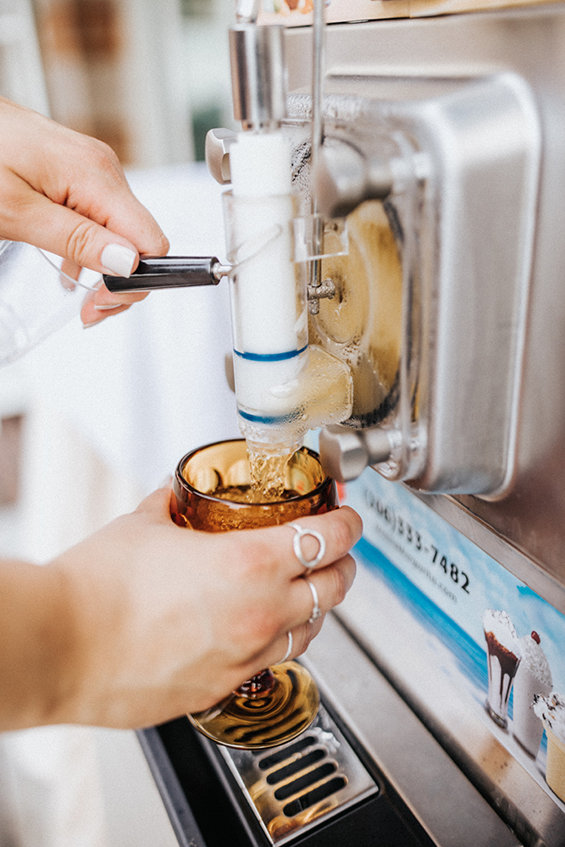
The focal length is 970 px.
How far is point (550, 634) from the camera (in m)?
0.42
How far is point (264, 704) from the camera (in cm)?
50.6
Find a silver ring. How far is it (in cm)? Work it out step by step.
Position in the image: (299, 549)
Edge pixels: (296, 523), (314, 567)
Apparent size = √((314 − 296)² + (567 − 523)²) = 48 px
True size ≈ 2.0 cm
Distance = focal length × true size / apparent size = 970 × 2.0 / 48 = 40.4 cm
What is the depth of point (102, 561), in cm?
39.8
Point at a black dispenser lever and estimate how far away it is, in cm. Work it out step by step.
Position in the image: (169, 274)
Edge pixels: (105, 283), (229, 266)
Apparent size = √((229 − 105)² + (283 − 266)²) = 125 px
True size ≈ 5.6 cm
Distance = focal length × true size / apparent size = 970 × 5.6 / 125 = 43.5 cm
